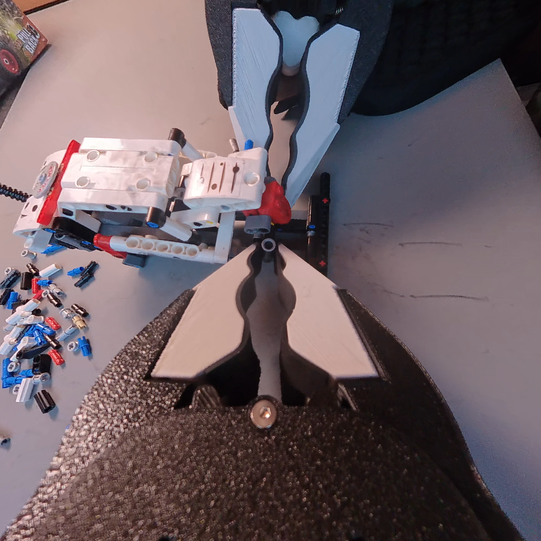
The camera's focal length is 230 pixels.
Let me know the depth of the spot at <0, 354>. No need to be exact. 8 in
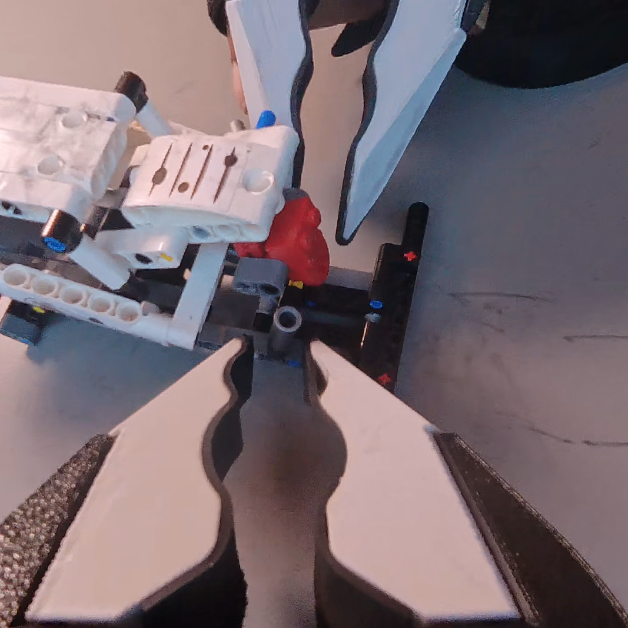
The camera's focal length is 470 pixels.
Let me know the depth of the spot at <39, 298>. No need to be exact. 5 in
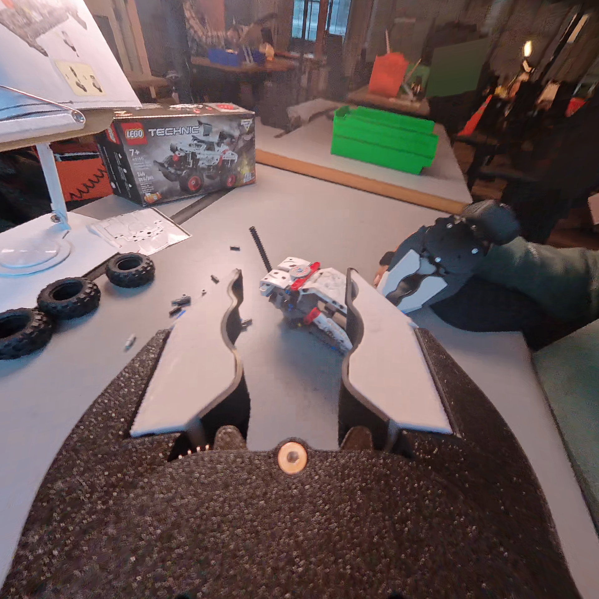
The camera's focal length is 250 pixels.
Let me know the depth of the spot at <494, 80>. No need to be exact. 127 in
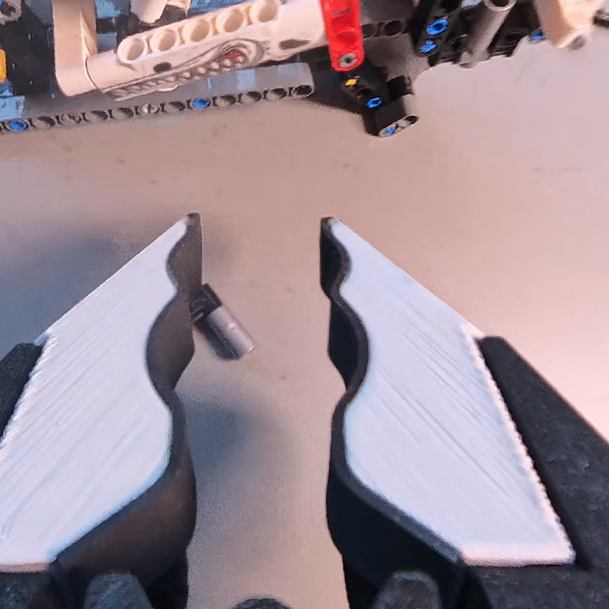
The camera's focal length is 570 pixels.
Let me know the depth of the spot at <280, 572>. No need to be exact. 6 in
